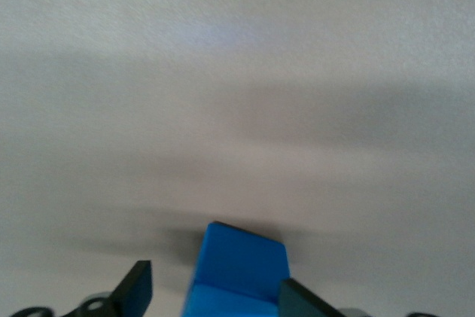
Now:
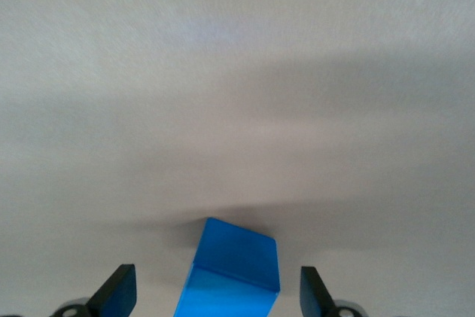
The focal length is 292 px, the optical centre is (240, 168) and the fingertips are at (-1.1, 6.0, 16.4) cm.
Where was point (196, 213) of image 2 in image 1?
[198, 218]
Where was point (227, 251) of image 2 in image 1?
[230, 262]
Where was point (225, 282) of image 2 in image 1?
[232, 298]
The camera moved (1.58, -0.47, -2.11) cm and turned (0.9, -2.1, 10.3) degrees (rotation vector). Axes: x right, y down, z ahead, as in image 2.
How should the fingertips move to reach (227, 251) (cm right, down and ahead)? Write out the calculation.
In image 1: (230, 262)
Lens distortion: small
Without the rotation = (230, 262) rotated by (-0.9, 2.1, -10.3) degrees = (258, 266)
Parallax in x = 258 - 227 = 31 px
Pixels from centre = 258 - 240 = 18 px
Depth = (focal length * move right - pixels from centre * move ahead) / parallax = (292 * 1.58 - 18 * (-2.11)) / 31 = (461.36 - (-37.98)) / 31 = 499.34 / 31 = 16.1 cm
Right of the camera = (x - centre x) * depth / focal length = (227 - 240) * 16.1 / 292 = -0.7 cm
Down from the camera = (y - centre y) * depth / focal length = (251 - 168) * 16.1 / 292 = 4.6 cm
From the fingertips = (right, down, depth) - fingertips = (-0.7, 4.6, 16.1) - (-1.1, 6.0, 16.4) = (0.4, -1.4, -0.3) cm
Between the fingers? maybe
